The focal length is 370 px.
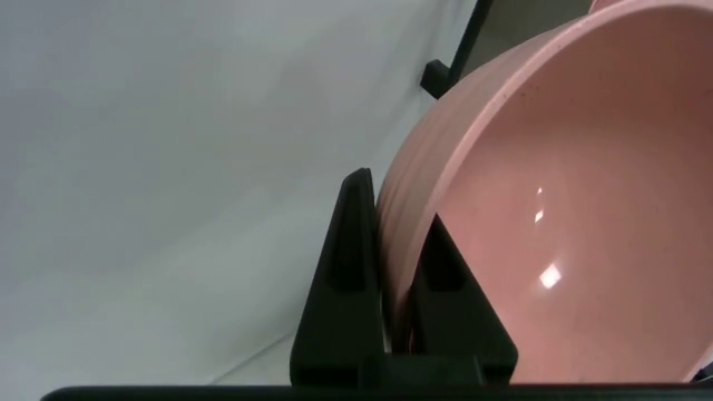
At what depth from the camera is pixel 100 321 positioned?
238mm

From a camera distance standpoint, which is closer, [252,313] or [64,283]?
[64,283]

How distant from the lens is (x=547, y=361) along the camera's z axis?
0.150m

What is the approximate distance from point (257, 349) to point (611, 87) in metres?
0.520

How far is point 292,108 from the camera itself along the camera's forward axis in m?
0.204

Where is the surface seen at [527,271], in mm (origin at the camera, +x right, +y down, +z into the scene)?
(75, 29, 160)

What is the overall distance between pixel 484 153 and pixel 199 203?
0.161 meters

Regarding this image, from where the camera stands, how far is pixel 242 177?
0.725 ft

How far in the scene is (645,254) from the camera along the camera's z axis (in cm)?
14.7

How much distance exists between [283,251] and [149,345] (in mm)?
136

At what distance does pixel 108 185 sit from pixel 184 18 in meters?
0.085

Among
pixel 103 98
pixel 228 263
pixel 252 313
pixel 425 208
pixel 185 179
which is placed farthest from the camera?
pixel 252 313

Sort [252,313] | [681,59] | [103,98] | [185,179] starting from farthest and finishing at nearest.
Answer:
[252,313]
[185,179]
[103,98]
[681,59]

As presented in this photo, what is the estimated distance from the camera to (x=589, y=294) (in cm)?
15.5

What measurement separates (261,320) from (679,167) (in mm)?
413

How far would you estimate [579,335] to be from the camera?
0.153 m

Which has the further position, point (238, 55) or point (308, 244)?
point (308, 244)

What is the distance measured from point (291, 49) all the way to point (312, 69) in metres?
0.020

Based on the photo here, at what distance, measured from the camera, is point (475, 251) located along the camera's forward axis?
153 mm

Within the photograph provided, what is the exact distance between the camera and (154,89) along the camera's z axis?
147 millimetres

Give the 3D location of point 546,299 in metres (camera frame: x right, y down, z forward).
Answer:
(0.083, 0.041, 0.159)

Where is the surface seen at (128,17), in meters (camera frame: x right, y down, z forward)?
(-0.077, -0.063, 0.122)

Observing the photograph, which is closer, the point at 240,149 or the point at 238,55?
the point at 238,55
